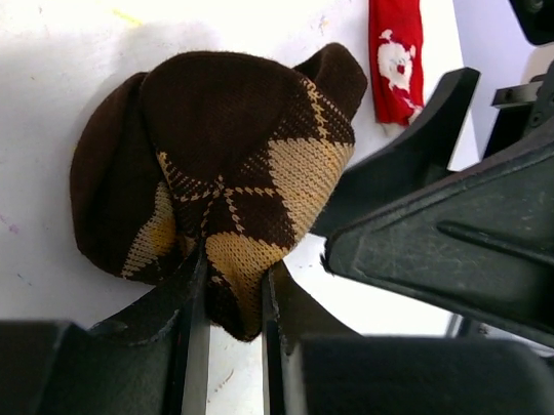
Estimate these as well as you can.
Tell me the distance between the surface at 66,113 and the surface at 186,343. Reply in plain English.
I get 9.8 cm.
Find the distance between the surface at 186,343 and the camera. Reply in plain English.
I'd say 7.0 cm.
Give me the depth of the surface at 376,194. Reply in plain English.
Approximately 19.8 cm.
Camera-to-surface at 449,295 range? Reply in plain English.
Around 12.4 cm.
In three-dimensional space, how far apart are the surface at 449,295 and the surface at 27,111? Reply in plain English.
The distance is about 14.3 cm.
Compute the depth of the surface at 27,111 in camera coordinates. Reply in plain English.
The surface at 27,111 sits about 12.1 cm away.
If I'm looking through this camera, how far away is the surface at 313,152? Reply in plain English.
Depth: 11.6 cm.
